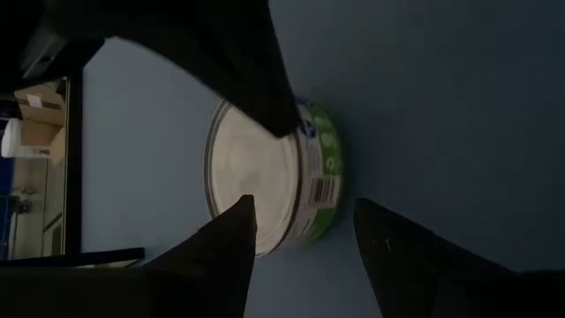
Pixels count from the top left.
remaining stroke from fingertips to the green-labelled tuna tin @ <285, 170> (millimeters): 26
